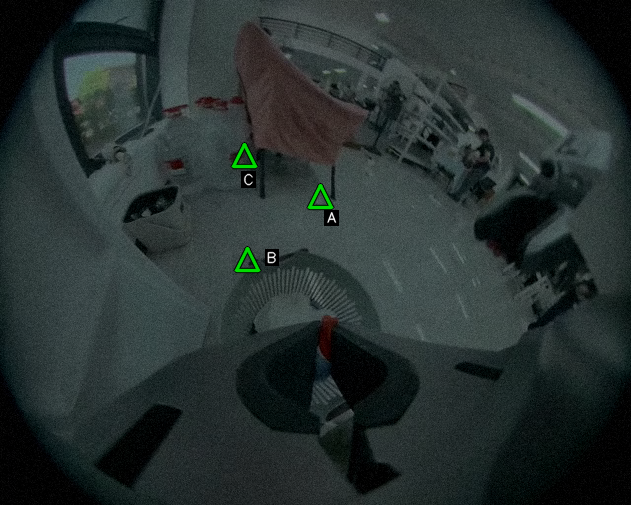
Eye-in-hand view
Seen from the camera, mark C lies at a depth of 747 mm.
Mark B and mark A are 682 mm apart.
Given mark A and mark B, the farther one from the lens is mark A.
